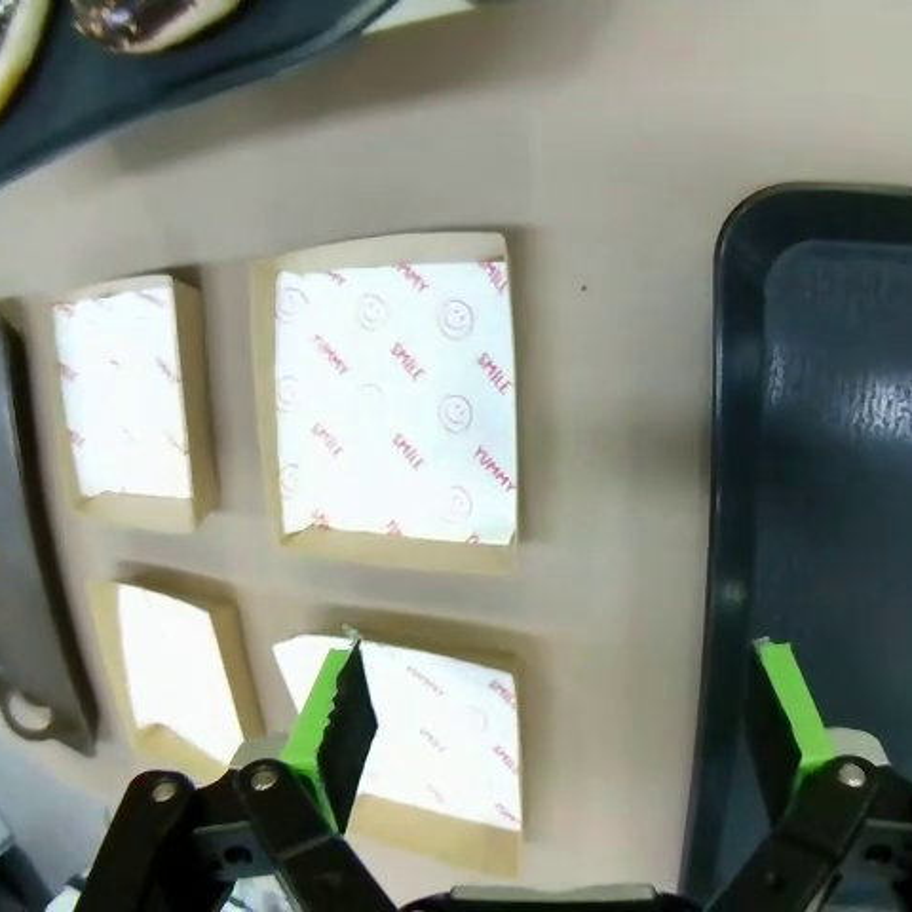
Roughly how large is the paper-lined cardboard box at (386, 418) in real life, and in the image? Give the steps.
True span ≈ 16.3 cm
Endpoints: (378, 238), (393, 562)
Apparent span = √((393 - 378)² + (562 - 238)²) = 324 px
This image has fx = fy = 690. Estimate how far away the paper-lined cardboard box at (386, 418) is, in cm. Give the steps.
Depth = focal length · true span / apparent span = 690 · 16.3 / 324 = 34.7 cm
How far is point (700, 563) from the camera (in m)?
0.301
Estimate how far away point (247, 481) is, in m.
0.367
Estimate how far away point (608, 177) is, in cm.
27.3
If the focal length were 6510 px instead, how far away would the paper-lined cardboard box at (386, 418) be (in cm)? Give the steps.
Depth = focal length · true span / apparent span = 6510 · 16.3 / 324 = 327.5 cm
